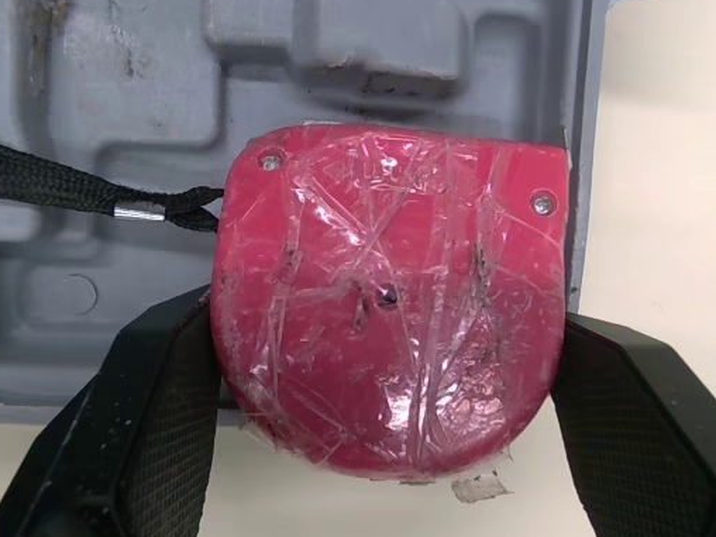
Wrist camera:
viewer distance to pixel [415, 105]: 0.110 m
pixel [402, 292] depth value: 0.084 m
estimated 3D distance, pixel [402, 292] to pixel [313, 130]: 0.031 m
